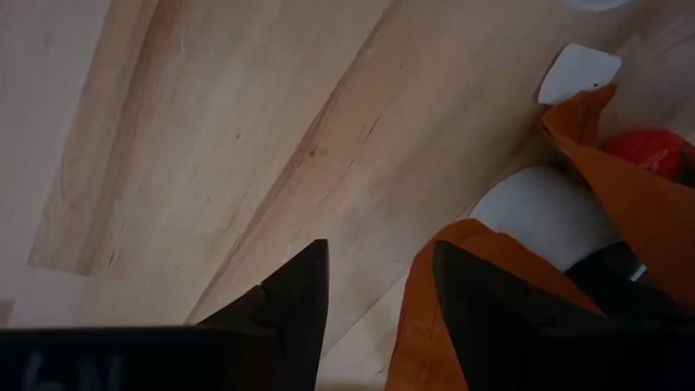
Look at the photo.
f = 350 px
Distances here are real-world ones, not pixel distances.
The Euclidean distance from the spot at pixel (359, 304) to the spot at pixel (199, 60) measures 22.1 centimetres.
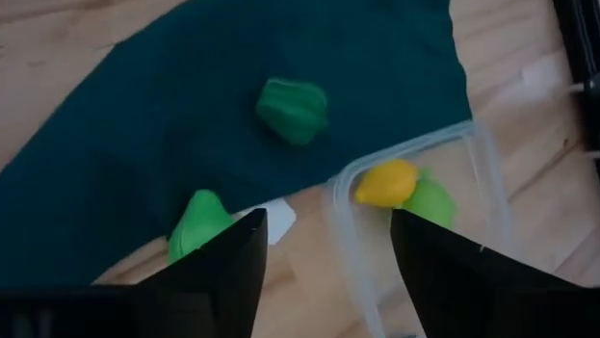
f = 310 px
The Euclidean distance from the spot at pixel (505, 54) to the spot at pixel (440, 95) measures 14.2 centimetres.
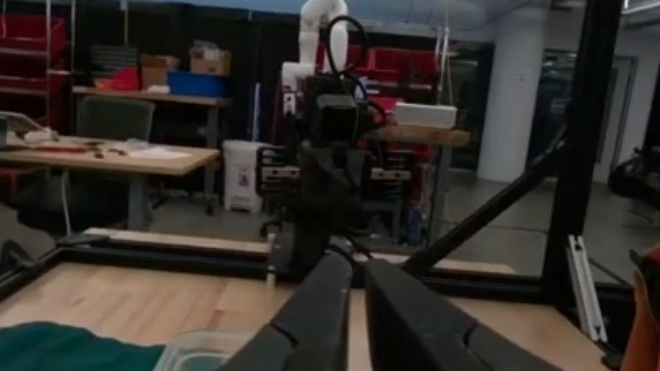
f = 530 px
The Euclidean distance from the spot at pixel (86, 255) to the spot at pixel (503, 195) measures 61.7 centimetres.
